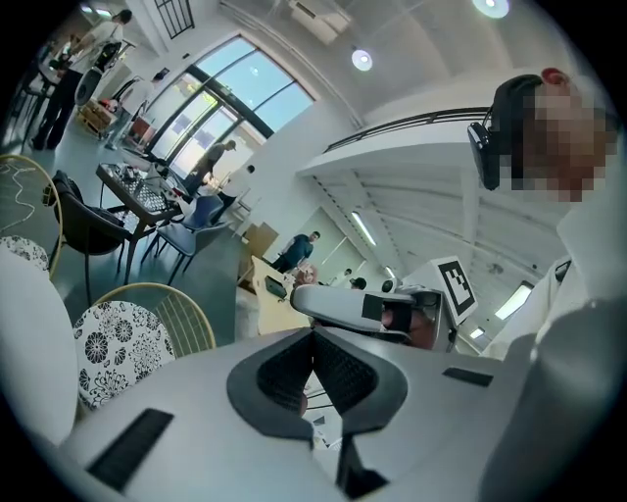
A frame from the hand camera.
The photo places point (248, 184) at a depth of three hundred forty-three centimetres.
The photo places point (362, 171) at a depth of two hundred twenty-five centimetres.
The photo places point (266, 317) at a depth of one hundred sixteen centimetres.
The photo places point (295, 189) at a depth of three hundred ninety-three centimetres.
The photo places point (370, 139) at a depth of one hundred fifty-nine centimetres.
The photo places point (280, 304) at a depth of one hundred fifty-one centimetres.
The z-distance from the camera to point (326, 254) is five hundred twelve centimetres.
